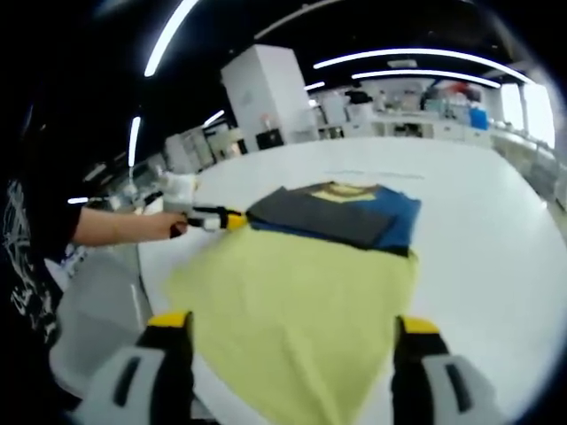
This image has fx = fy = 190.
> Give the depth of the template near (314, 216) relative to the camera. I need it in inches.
I'd estimate 12.2 inches.
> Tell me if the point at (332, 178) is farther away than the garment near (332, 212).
Yes
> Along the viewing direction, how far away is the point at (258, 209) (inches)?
About 15.5 inches from the camera.
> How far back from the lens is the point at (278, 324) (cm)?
It's roughly 18.4 centimetres from the lens.
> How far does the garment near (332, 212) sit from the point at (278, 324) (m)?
Around 0.194 metres.
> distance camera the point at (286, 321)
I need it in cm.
Depth: 18.3 centimetres.
